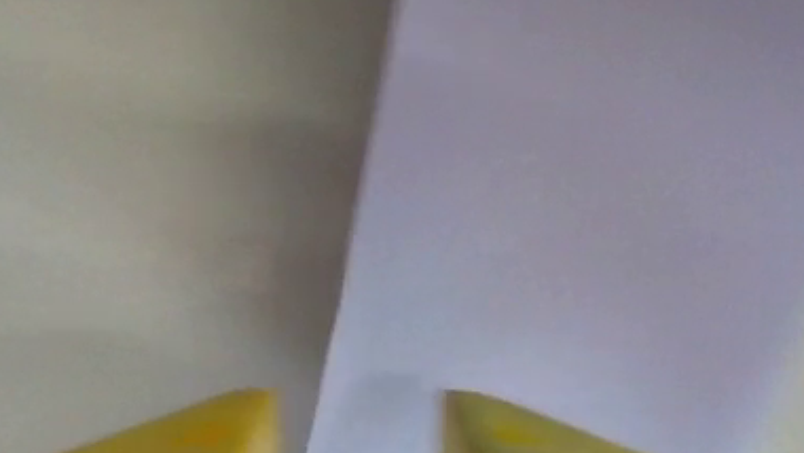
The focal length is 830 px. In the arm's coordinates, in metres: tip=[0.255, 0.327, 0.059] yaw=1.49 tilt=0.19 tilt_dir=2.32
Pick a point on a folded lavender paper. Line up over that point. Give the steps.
Folded lavender paper: at (629, 49)
Going straight down, the gripper lands at: (326, 254)
Gap right in the image: about 0.046 m
Gap up in the image: about 0.033 m
Image right, in the arm's axes = (cos(yaw), sin(yaw)) = (cos(1.49), sin(1.49)) = (0.081, 0.997)
Image up, in the arm's axes = (-sin(yaw), cos(yaw)) = (-0.997, 0.081)
Move = gap right * image right + gap up * image up = 0.046 * (0.081, 0.997) + 0.033 * (-0.997, 0.081) = (-0.029, 0.049) m
New position = tip + move = (0.255, 0.327) + (-0.029, 0.049) = (0.226, 0.376) m
Length of the move = sqrt((-0.029)^2 + 0.049^2) = 0.057 m
Lined up to begin with (within 0.02 m)? 0.057 >= 0.02, so no
